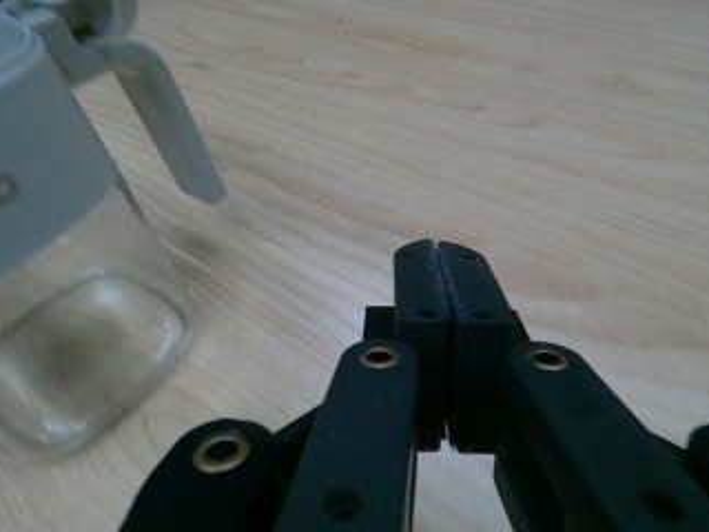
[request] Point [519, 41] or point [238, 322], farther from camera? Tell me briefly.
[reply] Point [519, 41].
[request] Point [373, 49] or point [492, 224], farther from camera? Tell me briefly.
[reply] Point [373, 49].
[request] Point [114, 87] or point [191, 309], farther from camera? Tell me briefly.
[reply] Point [114, 87].
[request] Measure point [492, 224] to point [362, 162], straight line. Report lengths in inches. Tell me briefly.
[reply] About 3.1 in, straight-line.
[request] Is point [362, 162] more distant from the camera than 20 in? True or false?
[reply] false
